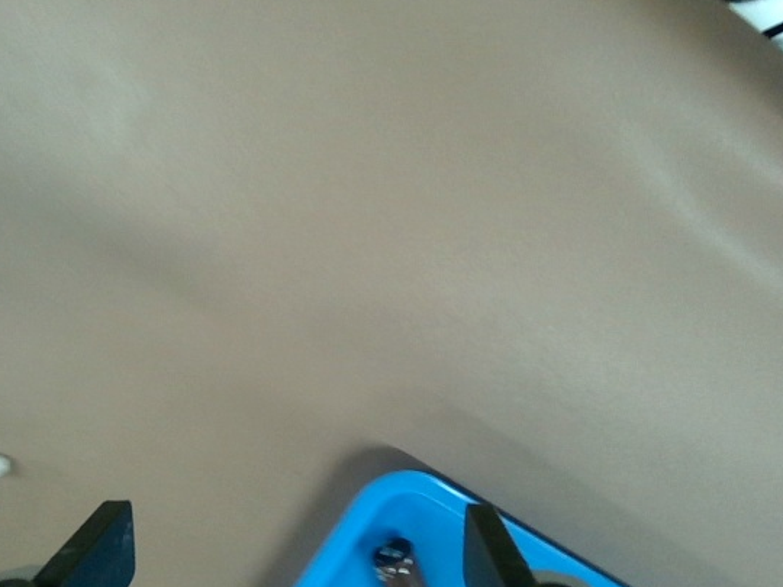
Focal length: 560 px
Quick one: fingertip distance to the electrolytic capacitor located at (x=398, y=571) (centimeters)? Just the number.
22.9

